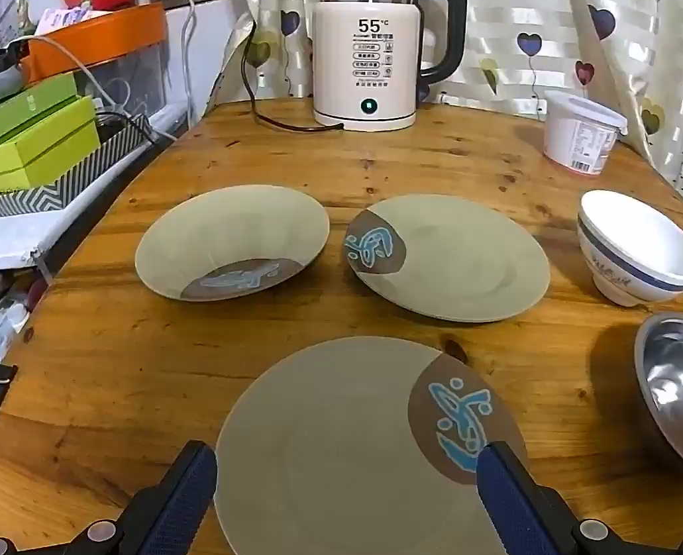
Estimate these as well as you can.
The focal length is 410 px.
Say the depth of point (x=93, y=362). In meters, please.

Around 0.23m.

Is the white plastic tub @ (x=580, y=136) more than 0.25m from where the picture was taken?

yes

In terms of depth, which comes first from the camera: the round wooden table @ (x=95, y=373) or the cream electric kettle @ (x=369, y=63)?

the round wooden table

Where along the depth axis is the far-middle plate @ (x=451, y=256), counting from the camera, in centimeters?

Estimated at 30cm.

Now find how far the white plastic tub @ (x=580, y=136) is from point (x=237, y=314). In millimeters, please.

They're about 452mm apart.

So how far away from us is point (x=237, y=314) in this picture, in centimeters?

The camera is 26cm from point (x=237, y=314).

